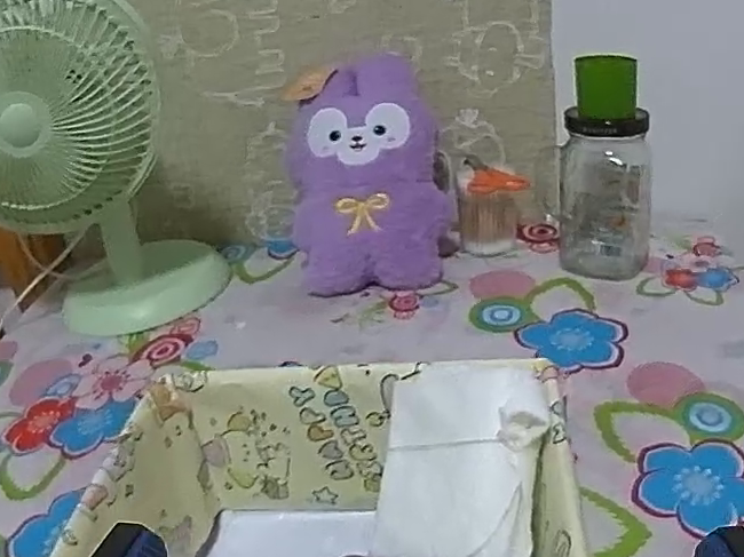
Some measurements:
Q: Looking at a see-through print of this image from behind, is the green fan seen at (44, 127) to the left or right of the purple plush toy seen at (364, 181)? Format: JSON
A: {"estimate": "right"}
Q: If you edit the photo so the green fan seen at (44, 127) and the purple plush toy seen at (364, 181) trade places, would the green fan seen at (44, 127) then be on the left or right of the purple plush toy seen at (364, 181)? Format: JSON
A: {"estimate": "right"}
